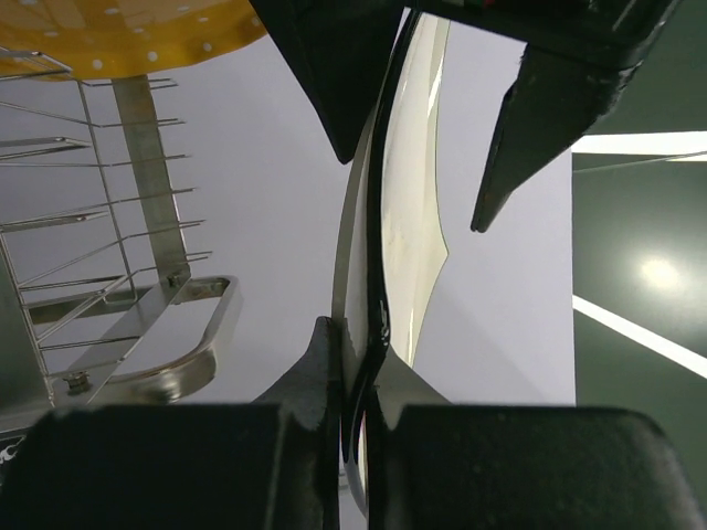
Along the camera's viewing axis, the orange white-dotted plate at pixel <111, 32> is 29 cm out.
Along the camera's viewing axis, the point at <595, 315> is 193 cm out.
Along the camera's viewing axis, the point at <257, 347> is 69 cm out.
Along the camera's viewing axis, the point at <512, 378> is 79 cm out.
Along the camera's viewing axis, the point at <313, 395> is 8 cm out.
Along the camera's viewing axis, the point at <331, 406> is 7 cm out.
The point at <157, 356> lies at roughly 67 cm from the camera.
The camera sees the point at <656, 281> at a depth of 185 cm.
